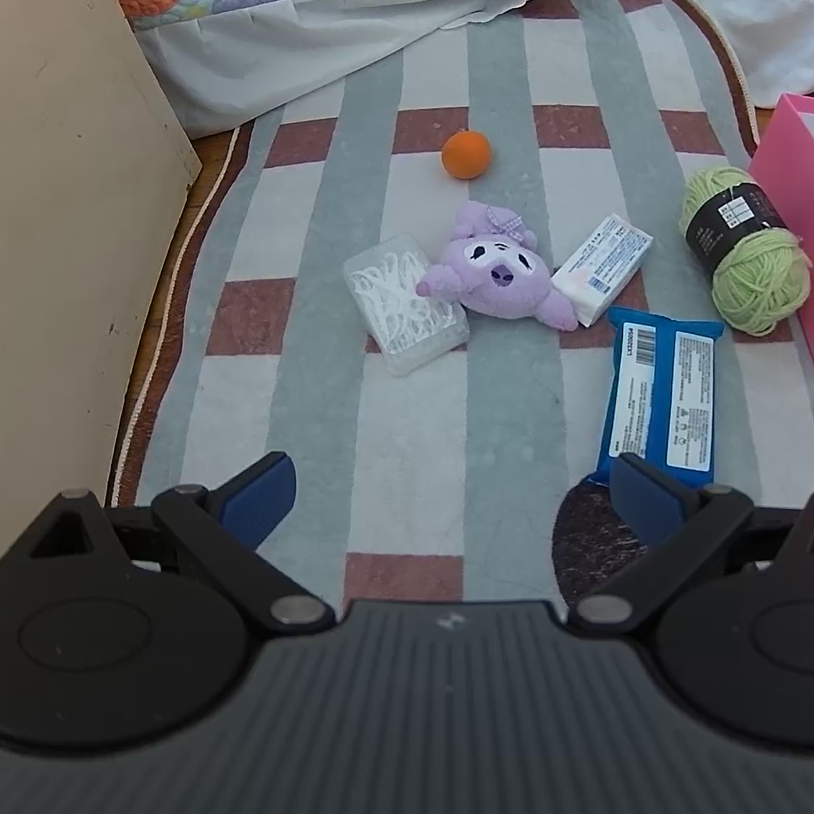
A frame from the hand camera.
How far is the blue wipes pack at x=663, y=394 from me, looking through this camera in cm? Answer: 30.5 cm.
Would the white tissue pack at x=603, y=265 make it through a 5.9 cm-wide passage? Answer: Yes.
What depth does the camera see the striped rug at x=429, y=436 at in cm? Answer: 32.9 cm.
